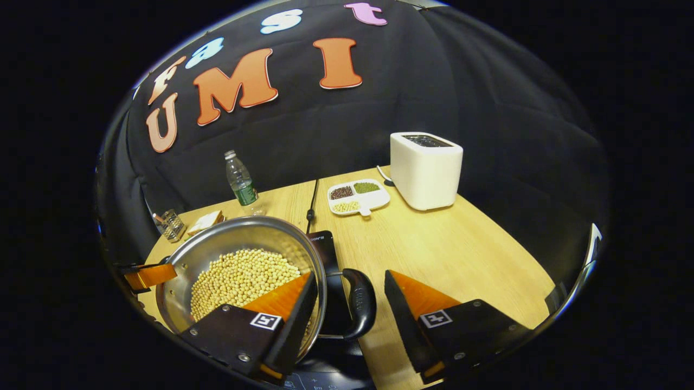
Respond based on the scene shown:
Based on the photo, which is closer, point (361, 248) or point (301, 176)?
point (361, 248)

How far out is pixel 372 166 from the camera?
2.400 feet

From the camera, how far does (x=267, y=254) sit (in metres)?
0.205

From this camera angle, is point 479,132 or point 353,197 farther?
point 479,132

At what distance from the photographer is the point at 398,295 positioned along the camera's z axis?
10.5 centimetres

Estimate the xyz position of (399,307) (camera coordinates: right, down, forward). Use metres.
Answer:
(0.037, 0.086, 0.096)

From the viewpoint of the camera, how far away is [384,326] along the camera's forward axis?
0.165 m

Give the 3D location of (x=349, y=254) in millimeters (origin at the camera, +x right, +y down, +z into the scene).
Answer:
(5, 113, 300)

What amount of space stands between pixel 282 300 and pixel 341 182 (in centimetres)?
49.9

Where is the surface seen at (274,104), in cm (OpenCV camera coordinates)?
(-26.1, -38.7, 49.3)

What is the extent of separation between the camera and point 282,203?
1.697ft

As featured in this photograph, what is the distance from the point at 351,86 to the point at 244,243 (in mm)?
640

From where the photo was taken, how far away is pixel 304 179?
27.27 inches

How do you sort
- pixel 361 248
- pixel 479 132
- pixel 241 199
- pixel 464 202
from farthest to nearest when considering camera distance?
pixel 479 132 > pixel 241 199 > pixel 464 202 > pixel 361 248

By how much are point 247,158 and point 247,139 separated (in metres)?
0.088

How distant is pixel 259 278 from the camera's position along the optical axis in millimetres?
172

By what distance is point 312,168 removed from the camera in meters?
0.674

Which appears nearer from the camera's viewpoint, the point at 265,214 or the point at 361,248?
the point at 361,248

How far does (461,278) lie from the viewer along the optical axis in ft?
0.663

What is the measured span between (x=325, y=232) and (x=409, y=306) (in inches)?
8.85

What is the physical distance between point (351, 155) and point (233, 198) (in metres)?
0.565

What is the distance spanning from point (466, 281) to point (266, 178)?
73.4 cm

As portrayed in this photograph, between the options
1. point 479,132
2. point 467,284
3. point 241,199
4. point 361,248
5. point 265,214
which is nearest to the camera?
point 467,284
